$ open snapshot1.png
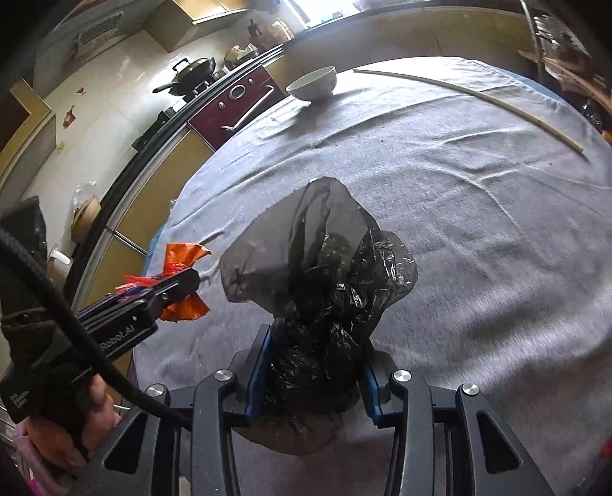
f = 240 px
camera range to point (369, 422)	12 cm.
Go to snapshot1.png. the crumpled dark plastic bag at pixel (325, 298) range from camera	9 cm.
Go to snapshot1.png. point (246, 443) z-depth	15 cm.
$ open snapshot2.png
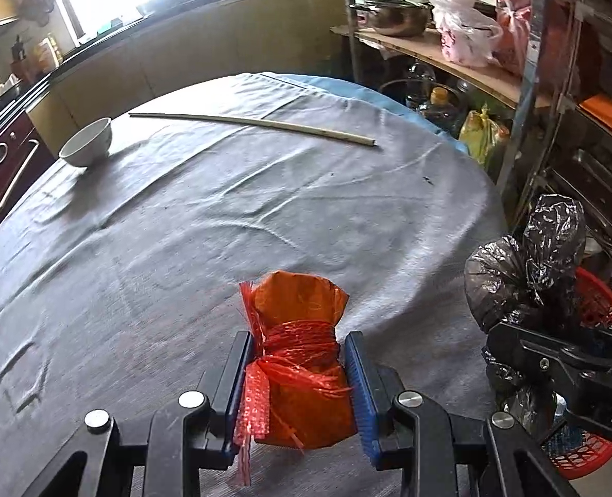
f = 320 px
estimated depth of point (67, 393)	21 cm.
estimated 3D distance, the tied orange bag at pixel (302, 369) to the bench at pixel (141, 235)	30 cm.
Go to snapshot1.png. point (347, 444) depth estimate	12 cm.
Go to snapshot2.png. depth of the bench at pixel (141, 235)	33 cm.
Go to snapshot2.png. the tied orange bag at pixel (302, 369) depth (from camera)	10 cm.
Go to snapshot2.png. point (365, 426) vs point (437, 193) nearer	Point (365, 426).
